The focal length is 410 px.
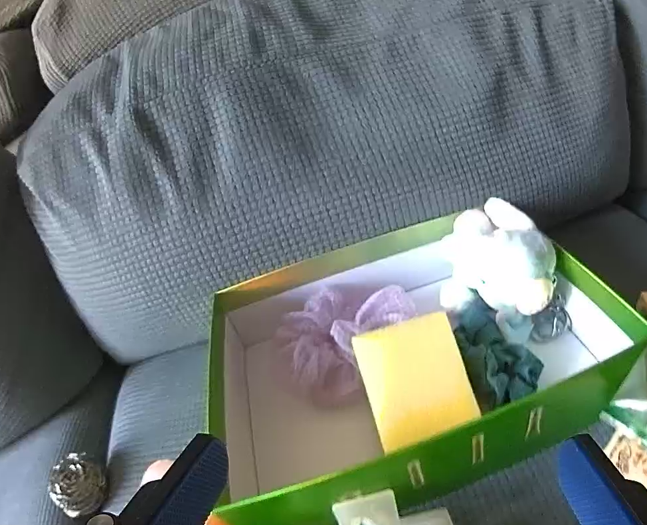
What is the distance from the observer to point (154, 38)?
0.33 meters

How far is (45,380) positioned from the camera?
367 millimetres

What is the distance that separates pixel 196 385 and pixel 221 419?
12.2cm

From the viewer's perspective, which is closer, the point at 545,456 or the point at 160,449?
the point at 545,456

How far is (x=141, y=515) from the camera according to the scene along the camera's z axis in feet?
0.23

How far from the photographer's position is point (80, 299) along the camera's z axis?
14.00 inches

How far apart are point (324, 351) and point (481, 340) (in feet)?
0.38

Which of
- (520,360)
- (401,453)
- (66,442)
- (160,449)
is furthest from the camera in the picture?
(66,442)

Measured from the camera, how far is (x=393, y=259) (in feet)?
1.18

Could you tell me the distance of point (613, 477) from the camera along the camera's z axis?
65mm

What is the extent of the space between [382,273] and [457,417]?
0.17 m

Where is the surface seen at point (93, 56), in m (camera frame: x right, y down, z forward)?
(-0.291, -0.260, 0.402)

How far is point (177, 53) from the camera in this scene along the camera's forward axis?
0.32 metres

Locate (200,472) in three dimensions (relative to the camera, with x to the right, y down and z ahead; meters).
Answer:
(-0.033, 0.051, 0.090)

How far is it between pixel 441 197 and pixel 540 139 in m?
0.12

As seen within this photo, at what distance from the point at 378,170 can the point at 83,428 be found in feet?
1.30

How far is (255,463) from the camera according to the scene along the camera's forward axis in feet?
0.88

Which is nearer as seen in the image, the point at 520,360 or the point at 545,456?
the point at 545,456

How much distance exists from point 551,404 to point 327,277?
0.22 m

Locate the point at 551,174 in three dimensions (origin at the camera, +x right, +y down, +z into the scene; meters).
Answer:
(0.214, -0.093, 0.346)

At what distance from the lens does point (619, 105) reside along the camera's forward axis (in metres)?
0.35

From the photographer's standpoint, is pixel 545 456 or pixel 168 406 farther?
pixel 168 406

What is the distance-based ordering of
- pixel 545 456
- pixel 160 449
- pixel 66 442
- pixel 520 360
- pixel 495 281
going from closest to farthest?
pixel 545 456 → pixel 520 360 → pixel 495 281 → pixel 160 449 → pixel 66 442
